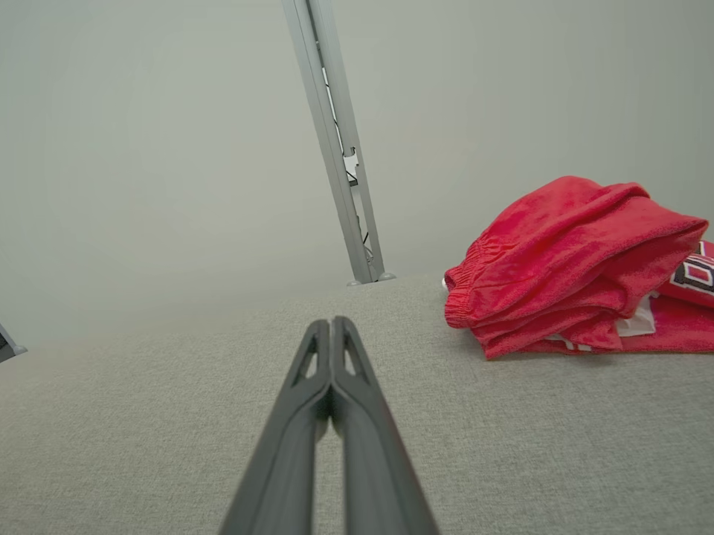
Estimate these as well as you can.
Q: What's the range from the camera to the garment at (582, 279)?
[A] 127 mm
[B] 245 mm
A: B
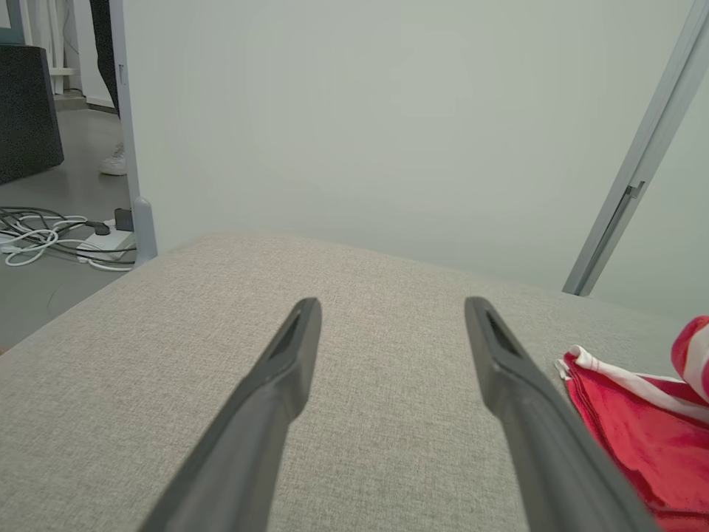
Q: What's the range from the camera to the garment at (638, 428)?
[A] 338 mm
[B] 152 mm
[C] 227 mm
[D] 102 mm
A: C
